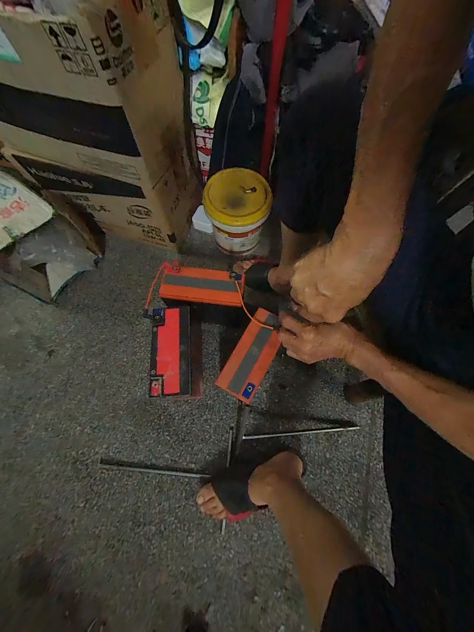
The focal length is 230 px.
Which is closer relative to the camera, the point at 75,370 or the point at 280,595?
the point at 280,595

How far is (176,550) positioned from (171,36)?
3.281 ft

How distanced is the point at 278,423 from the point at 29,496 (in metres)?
0.594

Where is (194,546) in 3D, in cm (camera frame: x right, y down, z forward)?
(-9.0, 49.0, 49.4)

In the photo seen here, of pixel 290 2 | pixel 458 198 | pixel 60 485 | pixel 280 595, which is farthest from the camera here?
pixel 458 198

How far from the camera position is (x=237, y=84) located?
0.502 meters

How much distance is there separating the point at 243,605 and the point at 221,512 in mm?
184

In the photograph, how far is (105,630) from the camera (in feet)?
1.511

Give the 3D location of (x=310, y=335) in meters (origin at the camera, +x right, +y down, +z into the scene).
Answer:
(0.110, 0.029, 0.351)

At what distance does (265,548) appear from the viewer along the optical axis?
1.635 ft

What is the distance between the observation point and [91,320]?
663 millimetres

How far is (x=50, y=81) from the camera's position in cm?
36.6

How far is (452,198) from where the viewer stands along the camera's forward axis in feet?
2.078

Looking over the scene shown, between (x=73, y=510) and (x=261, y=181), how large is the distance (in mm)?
893

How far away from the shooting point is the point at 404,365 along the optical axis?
1.005ft

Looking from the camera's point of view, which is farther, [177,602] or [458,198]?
[458,198]

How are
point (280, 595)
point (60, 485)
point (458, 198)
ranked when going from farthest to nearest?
point (458, 198) → point (60, 485) → point (280, 595)

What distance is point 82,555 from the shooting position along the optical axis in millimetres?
493

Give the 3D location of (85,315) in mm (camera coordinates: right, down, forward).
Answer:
(-437, -2, 669)

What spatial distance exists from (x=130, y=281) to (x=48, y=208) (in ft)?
0.819

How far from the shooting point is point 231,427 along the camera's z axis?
1.843 ft

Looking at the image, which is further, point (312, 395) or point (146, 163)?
point (312, 395)

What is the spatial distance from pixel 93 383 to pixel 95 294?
261 millimetres
